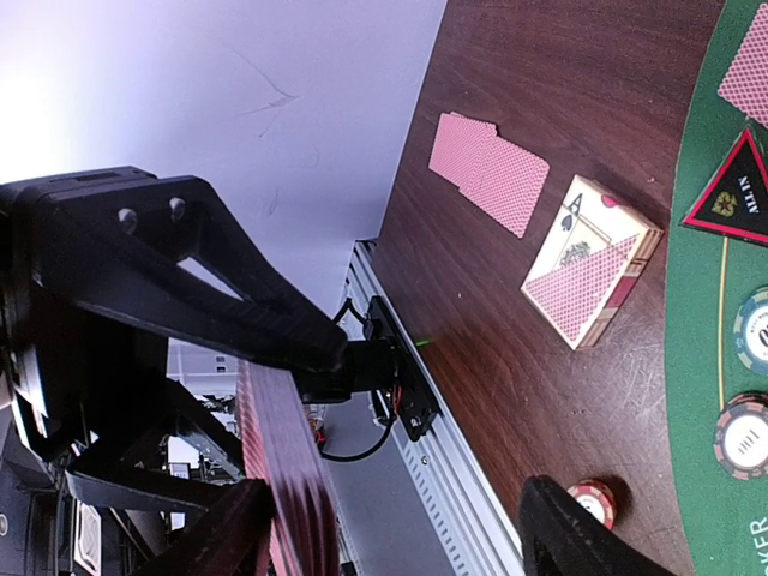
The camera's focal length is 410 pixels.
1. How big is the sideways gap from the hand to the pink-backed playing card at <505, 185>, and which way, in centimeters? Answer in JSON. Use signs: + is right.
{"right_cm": 9.3}
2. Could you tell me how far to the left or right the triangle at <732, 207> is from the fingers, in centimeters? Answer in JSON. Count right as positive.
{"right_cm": 16.4}
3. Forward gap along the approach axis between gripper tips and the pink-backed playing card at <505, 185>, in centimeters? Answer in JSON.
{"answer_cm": 26.5}
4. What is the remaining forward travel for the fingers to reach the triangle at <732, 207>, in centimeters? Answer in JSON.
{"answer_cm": 8.7}
